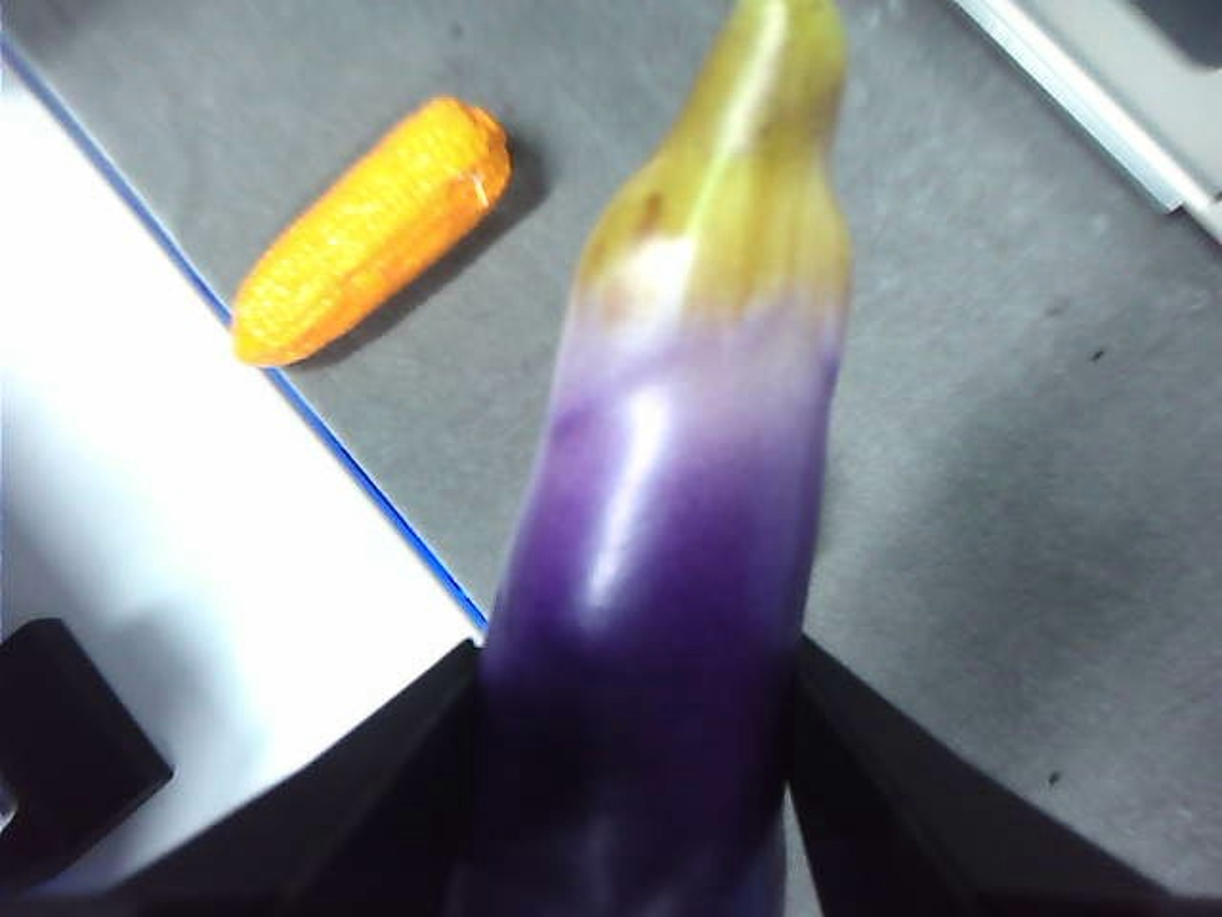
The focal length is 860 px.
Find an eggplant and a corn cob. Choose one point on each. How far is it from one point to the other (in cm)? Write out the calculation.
Eggplant: pixel (669, 478), depth ≈ 9.5 cm
Corn cob: pixel (373, 230), depth ≈ 33.0 cm
Offset in the image plane ≈ 13.5 cm
Depth offset = 33.0 - 9.5 = 23.5 cm
Distance = √(offset in the image plane² + depth offset²) = √(13.5² + 23.5²) = 27.1 cm
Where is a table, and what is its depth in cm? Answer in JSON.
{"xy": [991, 535], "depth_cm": 34.2}
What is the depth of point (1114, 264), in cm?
35.3
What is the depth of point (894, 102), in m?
0.367
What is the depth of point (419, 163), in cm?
32.9
